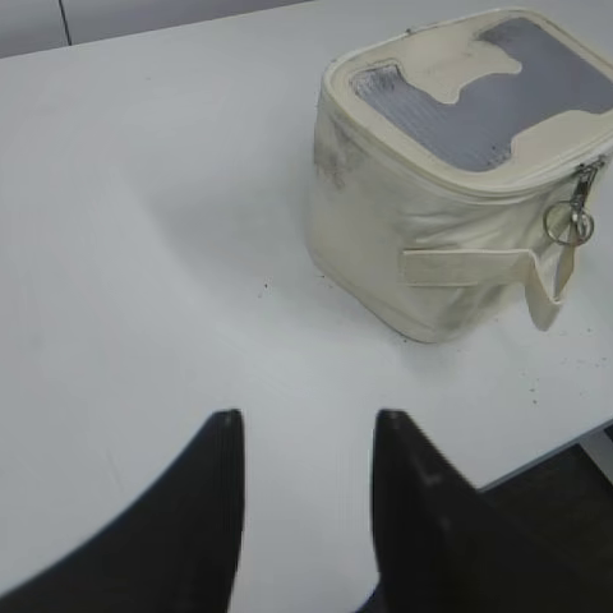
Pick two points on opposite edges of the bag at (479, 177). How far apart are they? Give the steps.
True size ~ 17.2 cm
Edges: (318, 116), (592, 221)
Apparent size = sqrt((592 - 318)**2 + (221 - 116)**2) = 293 px
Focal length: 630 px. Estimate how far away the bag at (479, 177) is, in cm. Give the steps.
Depth = focal length * true size / apparent size = 630 * 17.2 / 293 = 37.0 cm
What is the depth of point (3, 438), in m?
0.366
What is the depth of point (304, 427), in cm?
38.3
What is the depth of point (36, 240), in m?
0.468
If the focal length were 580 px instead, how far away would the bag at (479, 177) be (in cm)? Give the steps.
Depth = focal length * true size / apparent size = 580 * 17.2 / 293 = 34.0 cm
